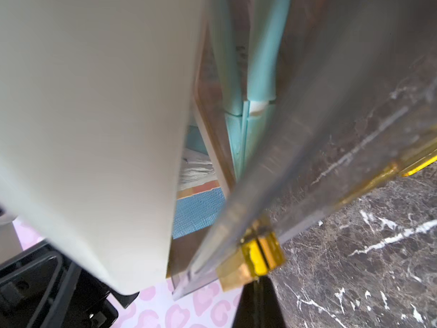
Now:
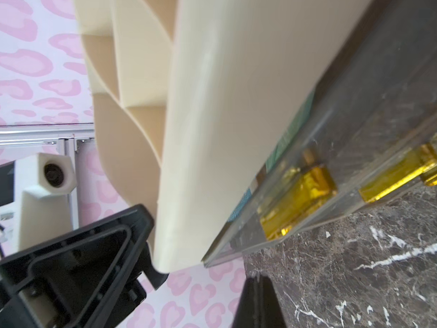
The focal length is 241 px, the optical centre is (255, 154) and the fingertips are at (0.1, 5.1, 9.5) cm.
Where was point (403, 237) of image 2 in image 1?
[394, 218]
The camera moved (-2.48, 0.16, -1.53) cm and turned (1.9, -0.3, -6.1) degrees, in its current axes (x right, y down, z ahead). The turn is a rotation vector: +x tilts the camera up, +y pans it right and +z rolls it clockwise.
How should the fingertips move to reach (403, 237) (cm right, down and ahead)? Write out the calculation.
Match in image 1: (394, 218)
Lens distortion: small
Without the rotation = (394, 218) rotated by (-1.9, 0.3, 6.1) degrees = (389, 242)
Disparity in x = 389 − 403 = -14 px
Pixels from centre = 389 − 255 = 134 px
Depth = (focal length × move right − pixels from centre × move ahead) / disparity = (241 × (-2.48) − 134 × (-1.53)) / (-14) = (-597.68 − (-205.02)) / (-14) = -392.66 / (-14) = 28.0 cm
Right of the camera ≈ 17.2 cm
Down from the camera ≈ 9.0 cm
Offset = (right, down, depth) − fingertips = (17.2, 9.0, 28.0) − (0.1, 5.1, 9.5) = (17.1, 3.9, 18.5) cm
Would closing now pinch that exact spot? no
